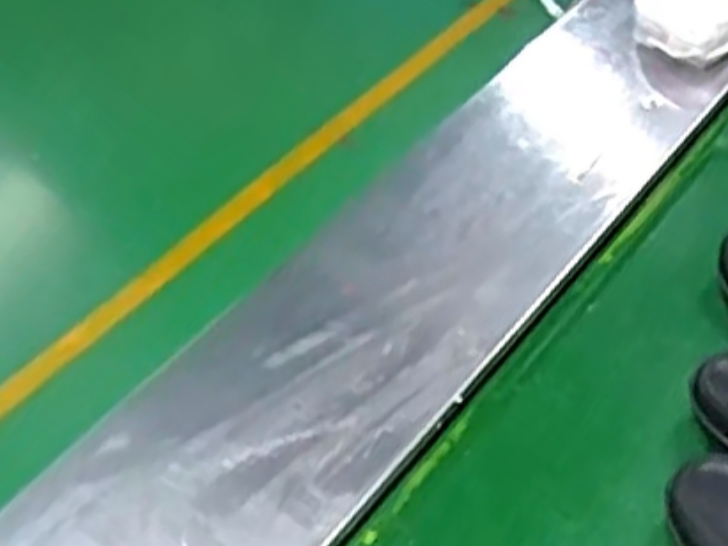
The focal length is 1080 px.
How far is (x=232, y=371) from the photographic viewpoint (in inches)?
37.70

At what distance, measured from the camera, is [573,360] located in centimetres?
90.6

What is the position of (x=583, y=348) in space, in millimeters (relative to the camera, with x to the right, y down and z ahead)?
(189, 65, 915)

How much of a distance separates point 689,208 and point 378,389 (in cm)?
35.9

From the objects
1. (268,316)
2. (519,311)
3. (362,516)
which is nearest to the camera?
(362,516)

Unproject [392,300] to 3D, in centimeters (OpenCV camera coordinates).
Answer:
(2.7, 2.4, 97.0)

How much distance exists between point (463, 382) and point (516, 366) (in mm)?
60

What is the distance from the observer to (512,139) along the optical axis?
1.131m

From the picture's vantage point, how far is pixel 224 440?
0.885 m

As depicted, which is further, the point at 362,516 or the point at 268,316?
the point at 268,316

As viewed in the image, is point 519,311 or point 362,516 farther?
point 519,311

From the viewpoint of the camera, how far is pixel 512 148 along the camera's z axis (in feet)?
3.662

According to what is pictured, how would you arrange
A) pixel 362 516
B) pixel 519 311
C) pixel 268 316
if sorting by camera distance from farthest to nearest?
pixel 268 316
pixel 519 311
pixel 362 516

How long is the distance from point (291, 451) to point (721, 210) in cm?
46.0

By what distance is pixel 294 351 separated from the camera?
0.946 m

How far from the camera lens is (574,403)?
865 mm

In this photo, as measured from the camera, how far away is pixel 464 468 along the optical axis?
2.783 feet

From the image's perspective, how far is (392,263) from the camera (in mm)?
1013

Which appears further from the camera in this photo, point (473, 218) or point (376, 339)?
point (473, 218)

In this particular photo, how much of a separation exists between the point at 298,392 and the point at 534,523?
229 mm

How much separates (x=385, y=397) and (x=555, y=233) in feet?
0.742

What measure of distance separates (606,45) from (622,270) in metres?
0.383

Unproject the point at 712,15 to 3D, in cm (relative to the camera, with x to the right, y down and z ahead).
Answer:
(37.1, -27.9, 111.0)
